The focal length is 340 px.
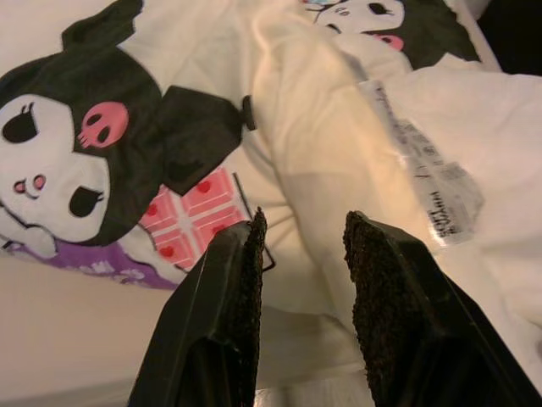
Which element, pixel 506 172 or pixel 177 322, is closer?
pixel 177 322

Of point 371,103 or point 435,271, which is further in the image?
point 371,103

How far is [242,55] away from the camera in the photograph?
0.209m

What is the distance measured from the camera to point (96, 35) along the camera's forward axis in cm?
24.9

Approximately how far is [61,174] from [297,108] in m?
0.158

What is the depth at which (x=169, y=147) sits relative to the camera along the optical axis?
22.1cm

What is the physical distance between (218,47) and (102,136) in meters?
0.095

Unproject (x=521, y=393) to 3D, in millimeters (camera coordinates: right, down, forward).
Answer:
(40, 31, 55)

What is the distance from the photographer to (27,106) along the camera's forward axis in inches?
9.05

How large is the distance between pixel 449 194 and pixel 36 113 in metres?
0.269

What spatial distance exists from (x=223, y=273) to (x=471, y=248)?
0.517 feet

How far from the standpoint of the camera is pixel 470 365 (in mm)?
60

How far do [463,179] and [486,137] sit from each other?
1.73 inches

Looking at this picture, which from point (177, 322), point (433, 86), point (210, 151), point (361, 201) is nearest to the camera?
point (177, 322)

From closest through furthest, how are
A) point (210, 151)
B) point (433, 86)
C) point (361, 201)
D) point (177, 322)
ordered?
1. point (177, 322)
2. point (361, 201)
3. point (210, 151)
4. point (433, 86)

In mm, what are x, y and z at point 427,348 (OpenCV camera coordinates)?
(28, 27, 62)

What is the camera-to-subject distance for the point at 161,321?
0.067 m

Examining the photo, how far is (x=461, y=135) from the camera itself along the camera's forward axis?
23.9 centimetres

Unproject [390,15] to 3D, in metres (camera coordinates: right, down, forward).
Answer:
(0.129, -0.199, 0.369)

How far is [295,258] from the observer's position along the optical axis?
0.234 m

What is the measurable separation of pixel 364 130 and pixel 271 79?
61 mm

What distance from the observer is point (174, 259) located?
22.6 cm

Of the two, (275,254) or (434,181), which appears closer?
(434,181)
